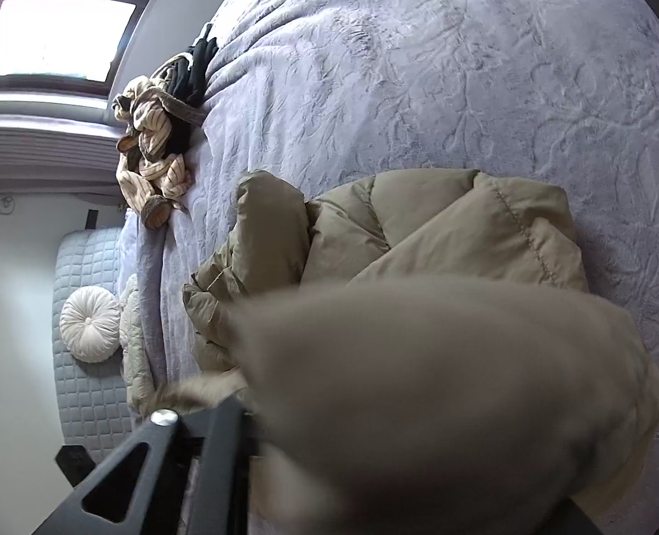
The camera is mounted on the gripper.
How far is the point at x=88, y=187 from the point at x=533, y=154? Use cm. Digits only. 234.2
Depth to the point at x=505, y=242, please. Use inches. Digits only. 4.8
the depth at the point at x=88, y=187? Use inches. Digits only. 57.2
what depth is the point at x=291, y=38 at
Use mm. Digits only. 314
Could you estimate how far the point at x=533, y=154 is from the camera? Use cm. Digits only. 12.6
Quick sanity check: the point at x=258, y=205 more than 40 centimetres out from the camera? nope
